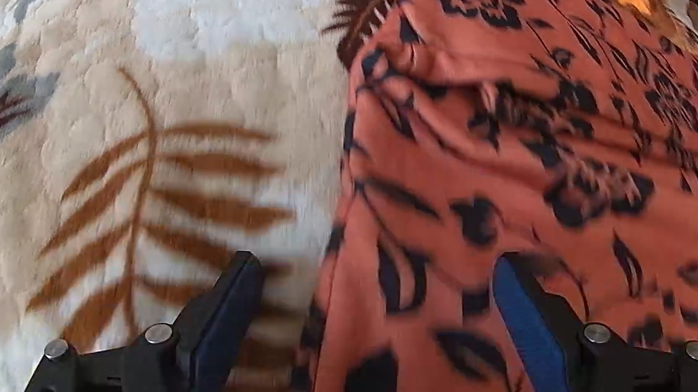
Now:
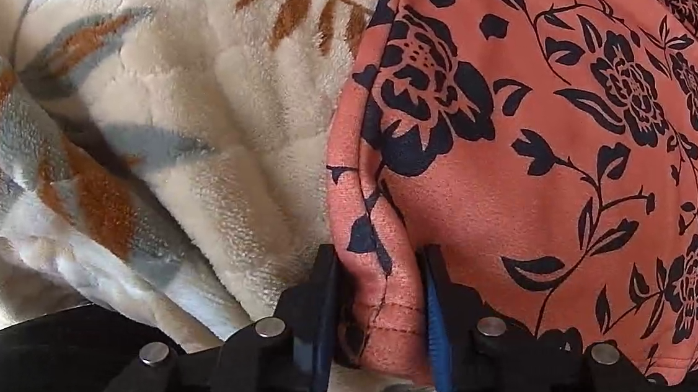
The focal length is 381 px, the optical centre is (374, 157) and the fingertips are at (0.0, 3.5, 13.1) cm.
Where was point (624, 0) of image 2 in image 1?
[658, 229]
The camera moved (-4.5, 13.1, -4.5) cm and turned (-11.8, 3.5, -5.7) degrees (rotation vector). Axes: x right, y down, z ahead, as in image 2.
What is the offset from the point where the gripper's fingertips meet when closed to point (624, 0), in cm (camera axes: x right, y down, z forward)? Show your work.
Match in image 1: (658, 229)
Lens distortion: too large to triangulate
Depth: about 21.1 cm
Right of the camera: about 17.7 cm
Down from the camera: about -11.2 cm
Offset = (right, down, depth) - fingertips = (17.7, -11.2, 21.1) - (0.0, 3.5, 13.1) = (17.7, -14.7, 8.0) cm
Between the fingers? no
